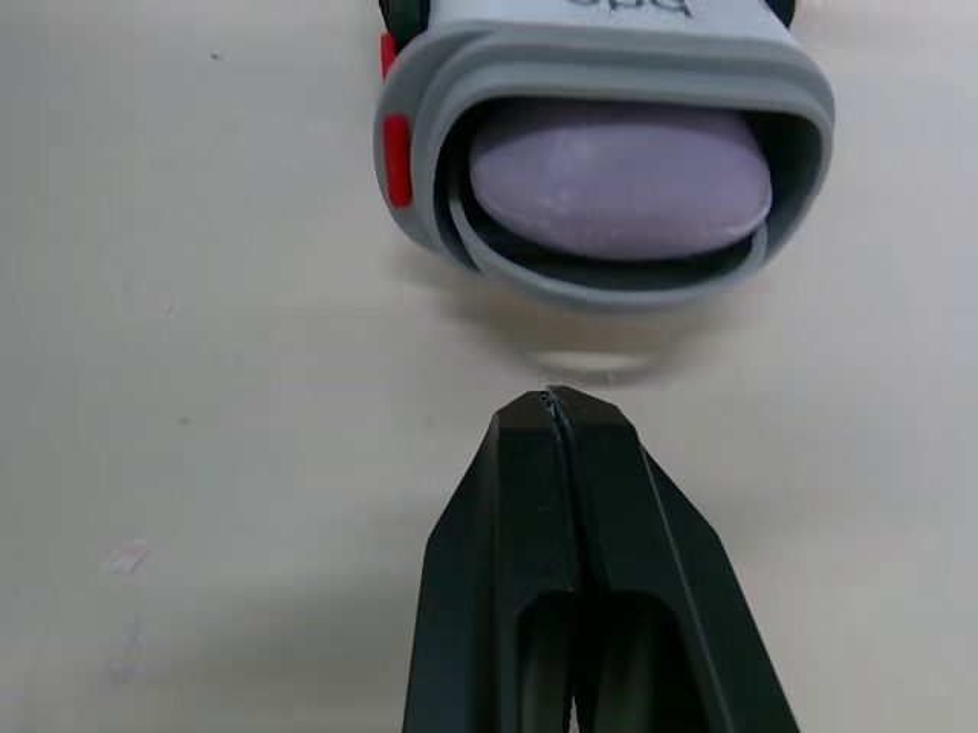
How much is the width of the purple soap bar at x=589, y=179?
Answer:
About 0.9 in, judging by the image.
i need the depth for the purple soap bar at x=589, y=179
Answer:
Approximately 3.5 in.
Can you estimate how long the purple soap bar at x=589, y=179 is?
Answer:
It's 1.9 in long.
